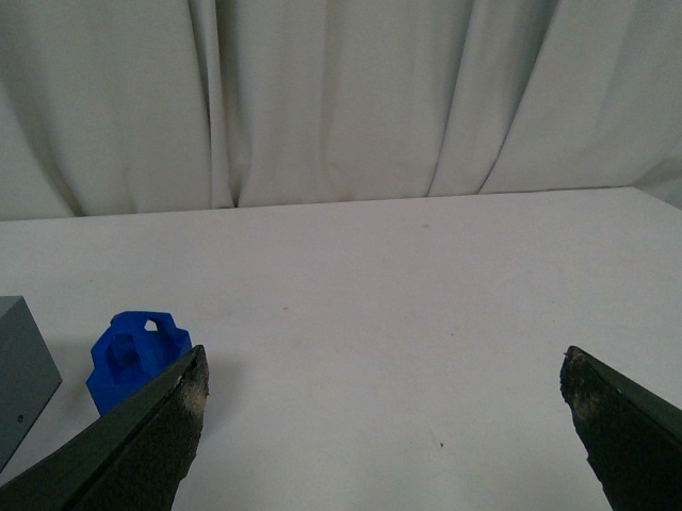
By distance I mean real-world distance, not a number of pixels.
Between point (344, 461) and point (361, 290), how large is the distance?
199 mm

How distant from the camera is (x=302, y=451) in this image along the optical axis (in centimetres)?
27.7

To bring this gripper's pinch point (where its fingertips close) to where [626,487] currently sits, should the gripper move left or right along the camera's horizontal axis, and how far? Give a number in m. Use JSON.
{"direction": "right", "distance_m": 0.046}

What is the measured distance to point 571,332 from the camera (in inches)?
15.23

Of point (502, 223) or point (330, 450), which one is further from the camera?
point (502, 223)

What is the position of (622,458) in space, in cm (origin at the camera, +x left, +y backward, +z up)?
(-5.3, -8.0, -3.8)

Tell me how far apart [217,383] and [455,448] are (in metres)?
0.181

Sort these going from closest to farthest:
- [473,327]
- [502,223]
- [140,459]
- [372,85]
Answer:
[140,459] < [473,327] < [372,85] < [502,223]

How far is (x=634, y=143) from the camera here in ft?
2.068

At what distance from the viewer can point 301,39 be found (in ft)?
1.580

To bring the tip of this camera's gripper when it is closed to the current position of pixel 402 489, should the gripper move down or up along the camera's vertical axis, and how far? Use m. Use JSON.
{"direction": "down", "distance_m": 0.116}

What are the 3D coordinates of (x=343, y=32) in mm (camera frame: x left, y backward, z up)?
(-3, -486, 263)

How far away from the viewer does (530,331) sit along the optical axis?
0.388 metres

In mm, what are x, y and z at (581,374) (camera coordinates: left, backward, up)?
(-52, -92, -25)

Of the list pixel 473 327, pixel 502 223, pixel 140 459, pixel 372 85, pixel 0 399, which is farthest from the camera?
pixel 502 223

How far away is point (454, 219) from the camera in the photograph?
0.593 metres

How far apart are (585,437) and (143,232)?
1.844 ft

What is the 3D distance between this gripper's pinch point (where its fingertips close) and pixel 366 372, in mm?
251

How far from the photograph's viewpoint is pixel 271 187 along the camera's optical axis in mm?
610

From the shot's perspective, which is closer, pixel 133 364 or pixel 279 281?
pixel 133 364

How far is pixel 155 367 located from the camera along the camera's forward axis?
0.261m

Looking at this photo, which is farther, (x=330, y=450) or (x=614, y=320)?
(x=614, y=320)

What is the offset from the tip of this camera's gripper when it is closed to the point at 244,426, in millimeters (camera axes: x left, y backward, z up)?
(75, -194, -93)

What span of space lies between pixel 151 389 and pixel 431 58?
53.6 cm

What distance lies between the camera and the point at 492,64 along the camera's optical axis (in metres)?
0.525

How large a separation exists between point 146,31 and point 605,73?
22.06 inches

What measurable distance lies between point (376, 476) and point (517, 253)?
1.126 ft
